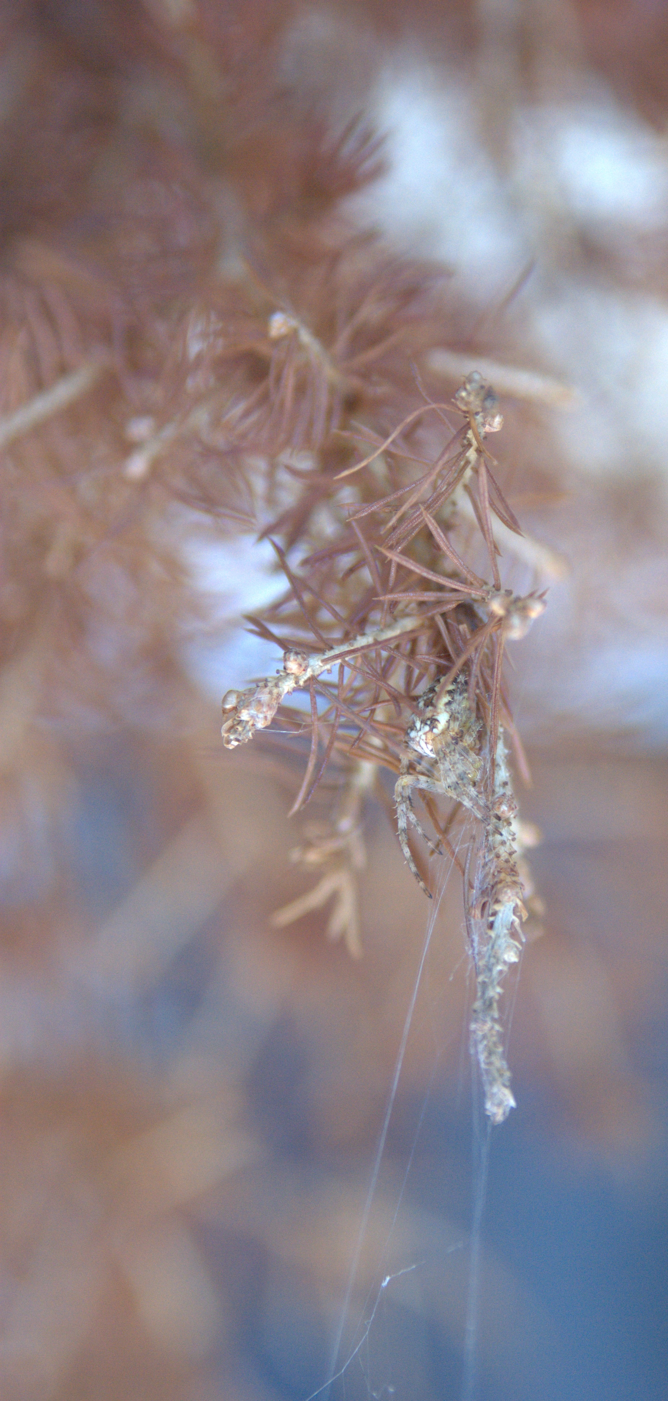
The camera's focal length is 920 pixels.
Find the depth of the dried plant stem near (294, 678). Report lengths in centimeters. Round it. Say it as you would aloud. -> ten centimetres
